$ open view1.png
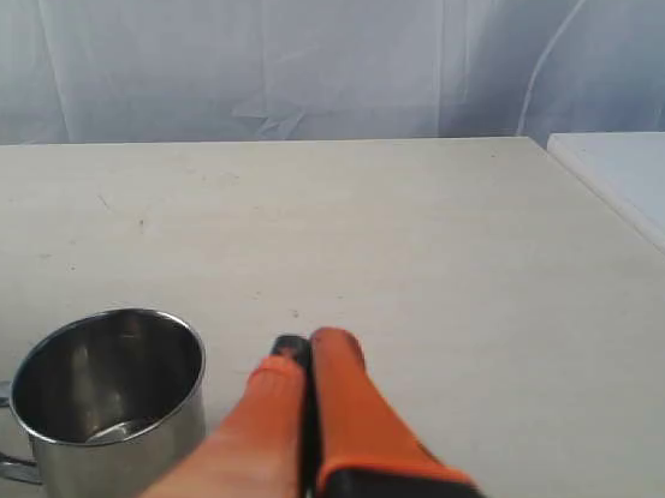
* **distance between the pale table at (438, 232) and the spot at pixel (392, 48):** 27.0cm.
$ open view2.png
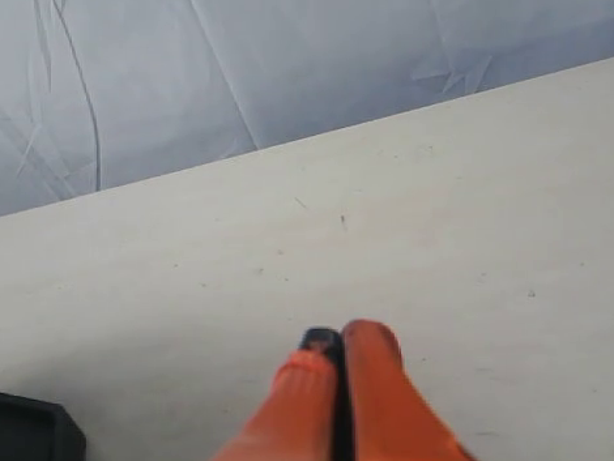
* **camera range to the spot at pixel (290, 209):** 59.2cm.
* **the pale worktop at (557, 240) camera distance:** 43.2cm.
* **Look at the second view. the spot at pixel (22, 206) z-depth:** 84.0cm.
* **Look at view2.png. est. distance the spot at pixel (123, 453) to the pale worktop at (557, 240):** 31.0cm.
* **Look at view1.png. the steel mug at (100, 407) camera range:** 32.3cm.
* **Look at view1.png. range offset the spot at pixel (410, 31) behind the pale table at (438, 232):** 14.4cm.
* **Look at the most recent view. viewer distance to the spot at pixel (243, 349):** 45.2cm.
